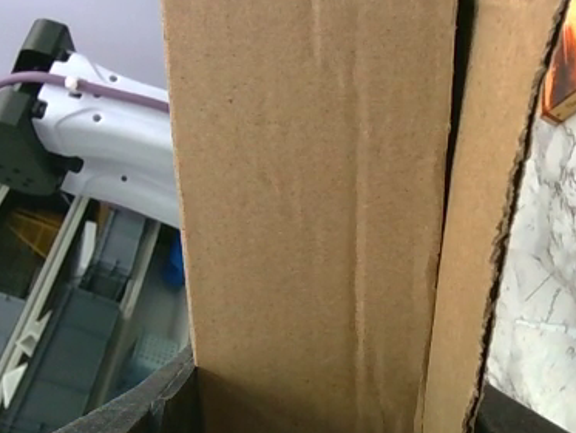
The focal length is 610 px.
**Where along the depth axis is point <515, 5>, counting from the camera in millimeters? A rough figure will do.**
approximately 67mm

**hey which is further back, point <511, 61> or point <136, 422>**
point <136, 422>

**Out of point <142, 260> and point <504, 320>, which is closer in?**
point <504, 320>

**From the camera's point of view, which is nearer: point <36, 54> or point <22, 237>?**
point <36, 54>

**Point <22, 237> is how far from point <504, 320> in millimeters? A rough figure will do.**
approximately 2727mm

